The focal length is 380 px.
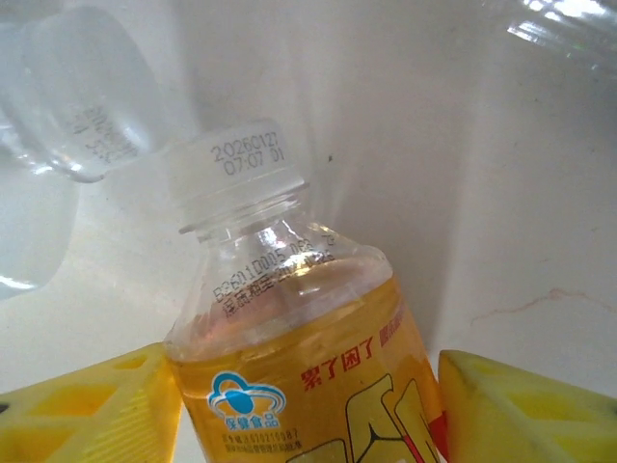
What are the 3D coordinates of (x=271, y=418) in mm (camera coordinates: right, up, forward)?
(-7, -36, 73)

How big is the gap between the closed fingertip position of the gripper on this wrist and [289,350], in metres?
0.025

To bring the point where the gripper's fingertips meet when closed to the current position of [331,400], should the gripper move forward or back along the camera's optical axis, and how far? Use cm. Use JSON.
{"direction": "back", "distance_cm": 2.1}

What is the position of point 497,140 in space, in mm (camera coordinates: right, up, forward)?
(58, 28, 115)

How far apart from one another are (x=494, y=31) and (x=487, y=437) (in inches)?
4.17

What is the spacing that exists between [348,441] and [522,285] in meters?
0.084

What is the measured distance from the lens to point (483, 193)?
0.118 m

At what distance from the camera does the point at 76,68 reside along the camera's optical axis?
0.066 m

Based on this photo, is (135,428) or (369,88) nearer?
(135,428)

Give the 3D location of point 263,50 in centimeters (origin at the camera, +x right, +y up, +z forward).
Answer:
(-1.2, 5.2, 10.9)

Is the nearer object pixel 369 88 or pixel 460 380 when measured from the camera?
pixel 460 380

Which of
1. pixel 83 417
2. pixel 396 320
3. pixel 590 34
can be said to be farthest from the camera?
pixel 590 34

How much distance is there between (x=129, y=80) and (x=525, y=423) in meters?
0.126

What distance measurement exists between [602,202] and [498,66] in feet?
0.180

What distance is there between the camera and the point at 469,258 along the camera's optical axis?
0.402ft

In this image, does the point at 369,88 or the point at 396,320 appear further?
the point at 369,88

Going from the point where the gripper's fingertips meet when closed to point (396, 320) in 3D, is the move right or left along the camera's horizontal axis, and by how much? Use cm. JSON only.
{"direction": "right", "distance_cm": 1.9}

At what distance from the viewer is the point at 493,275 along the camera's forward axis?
0.124 metres

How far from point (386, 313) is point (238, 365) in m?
0.032

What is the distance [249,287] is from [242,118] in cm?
5.6

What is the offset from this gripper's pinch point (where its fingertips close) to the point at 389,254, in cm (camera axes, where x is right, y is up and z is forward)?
(2.6, 2.6, 2.8)

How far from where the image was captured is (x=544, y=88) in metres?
0.112

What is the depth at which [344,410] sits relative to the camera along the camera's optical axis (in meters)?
0.074

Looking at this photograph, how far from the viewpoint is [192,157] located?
4.35 inches

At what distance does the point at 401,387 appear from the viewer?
80 millimetres

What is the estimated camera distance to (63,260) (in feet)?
0.401

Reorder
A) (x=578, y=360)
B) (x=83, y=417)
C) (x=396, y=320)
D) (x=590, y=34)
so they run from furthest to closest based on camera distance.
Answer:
(x=578, y=360), (x=590, y=34), (x=396, y=320), (x=83, y=417)
